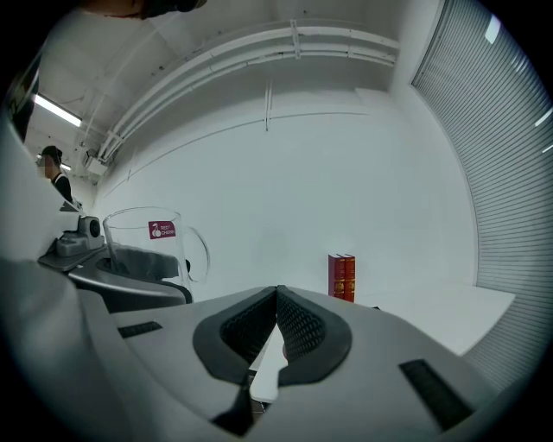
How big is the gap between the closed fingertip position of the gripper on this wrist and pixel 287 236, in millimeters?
667

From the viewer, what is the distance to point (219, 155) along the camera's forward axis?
3.207 feet

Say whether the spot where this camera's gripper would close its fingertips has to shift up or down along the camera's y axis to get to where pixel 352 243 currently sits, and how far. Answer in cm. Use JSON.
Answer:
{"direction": "down", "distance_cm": 7.6}

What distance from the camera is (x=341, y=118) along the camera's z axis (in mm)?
828

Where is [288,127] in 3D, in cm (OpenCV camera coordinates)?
(9.1, -74.0, 89.8)

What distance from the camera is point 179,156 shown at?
1.107 metres

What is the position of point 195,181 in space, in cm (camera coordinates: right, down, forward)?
(-69.1, -33.6, 98.6)

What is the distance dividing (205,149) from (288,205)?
95.2 centimetres

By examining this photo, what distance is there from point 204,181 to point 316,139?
3.057ft

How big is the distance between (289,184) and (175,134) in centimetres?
166.5

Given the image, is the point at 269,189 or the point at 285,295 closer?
the point at 285,295

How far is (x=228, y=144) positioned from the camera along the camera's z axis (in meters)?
0.981

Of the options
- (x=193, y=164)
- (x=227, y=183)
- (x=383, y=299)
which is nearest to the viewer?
(x=383, y=299)

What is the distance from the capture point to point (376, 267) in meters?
0.637

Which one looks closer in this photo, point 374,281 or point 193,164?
point 374,281

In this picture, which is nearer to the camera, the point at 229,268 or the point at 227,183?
the point at 229,268

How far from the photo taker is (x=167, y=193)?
1.050 metres

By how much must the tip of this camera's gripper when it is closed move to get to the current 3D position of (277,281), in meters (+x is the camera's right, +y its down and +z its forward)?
(0.014, 0.311, 0.630)

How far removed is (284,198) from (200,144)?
1039 millimetres

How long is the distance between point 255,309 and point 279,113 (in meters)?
1.316

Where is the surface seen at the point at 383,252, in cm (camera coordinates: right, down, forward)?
(63.6, 18.9, 64.1)

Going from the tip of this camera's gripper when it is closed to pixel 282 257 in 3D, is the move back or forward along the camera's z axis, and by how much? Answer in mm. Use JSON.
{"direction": "forward", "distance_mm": 648}

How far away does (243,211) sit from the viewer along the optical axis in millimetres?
849

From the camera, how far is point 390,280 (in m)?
0.599

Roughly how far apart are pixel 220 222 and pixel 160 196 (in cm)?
87.5

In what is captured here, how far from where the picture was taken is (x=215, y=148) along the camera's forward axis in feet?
3.303

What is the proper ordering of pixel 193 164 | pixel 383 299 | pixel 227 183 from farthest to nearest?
1. pixel 193 164
2. pixel 227 183
3. pixel 383 299
